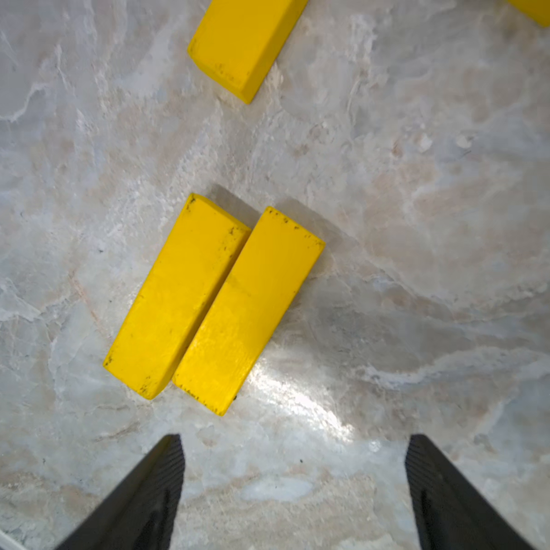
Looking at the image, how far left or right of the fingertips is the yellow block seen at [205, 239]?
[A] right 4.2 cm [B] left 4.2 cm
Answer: B
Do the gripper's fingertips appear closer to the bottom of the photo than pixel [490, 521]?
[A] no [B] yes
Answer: A
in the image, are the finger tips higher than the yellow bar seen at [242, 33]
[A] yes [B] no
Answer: B
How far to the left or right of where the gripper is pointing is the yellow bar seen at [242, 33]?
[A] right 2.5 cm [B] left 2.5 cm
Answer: B
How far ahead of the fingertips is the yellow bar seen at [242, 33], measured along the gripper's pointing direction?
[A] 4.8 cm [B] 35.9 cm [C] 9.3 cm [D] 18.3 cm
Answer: C
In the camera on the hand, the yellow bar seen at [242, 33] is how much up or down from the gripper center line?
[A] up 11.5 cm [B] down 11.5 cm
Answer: A
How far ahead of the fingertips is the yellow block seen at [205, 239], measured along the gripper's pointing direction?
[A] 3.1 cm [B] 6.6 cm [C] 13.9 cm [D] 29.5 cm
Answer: B
